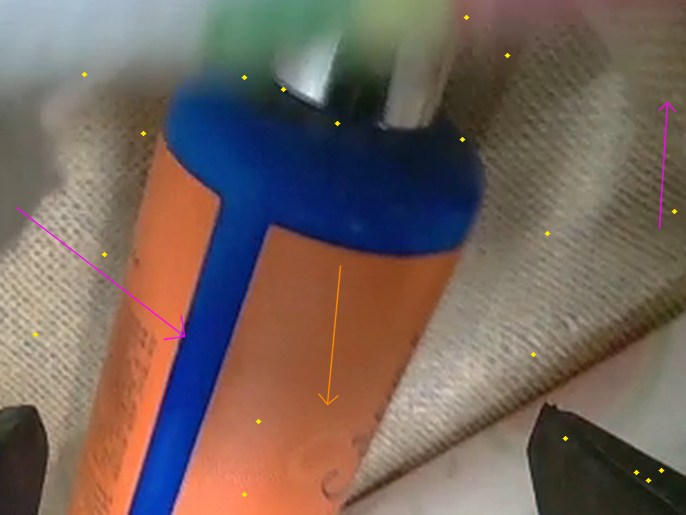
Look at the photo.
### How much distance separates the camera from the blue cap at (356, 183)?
12.7 cm.

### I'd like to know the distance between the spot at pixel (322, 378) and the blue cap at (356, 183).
3.2 cm.

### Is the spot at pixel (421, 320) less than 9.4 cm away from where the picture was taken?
No.

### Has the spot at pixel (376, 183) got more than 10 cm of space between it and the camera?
Yes.

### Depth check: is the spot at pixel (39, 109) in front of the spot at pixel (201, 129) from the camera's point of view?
No.

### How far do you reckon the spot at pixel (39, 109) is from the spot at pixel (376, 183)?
7.9 cm.

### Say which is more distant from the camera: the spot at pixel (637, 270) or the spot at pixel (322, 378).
The spot at pixel (637, 270).

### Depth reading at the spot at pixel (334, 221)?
12.6 cm.

